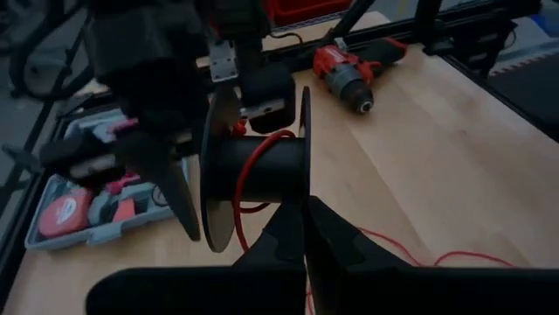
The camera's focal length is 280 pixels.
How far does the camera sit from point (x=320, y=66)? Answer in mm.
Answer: 495
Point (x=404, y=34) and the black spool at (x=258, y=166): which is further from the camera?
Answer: point (x=404, y=34)
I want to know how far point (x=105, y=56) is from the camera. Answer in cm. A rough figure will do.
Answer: 16
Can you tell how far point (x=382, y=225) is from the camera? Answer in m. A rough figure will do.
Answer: 0.33
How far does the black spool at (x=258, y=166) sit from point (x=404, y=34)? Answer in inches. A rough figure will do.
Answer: 24
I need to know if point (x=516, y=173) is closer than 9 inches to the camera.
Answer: No.
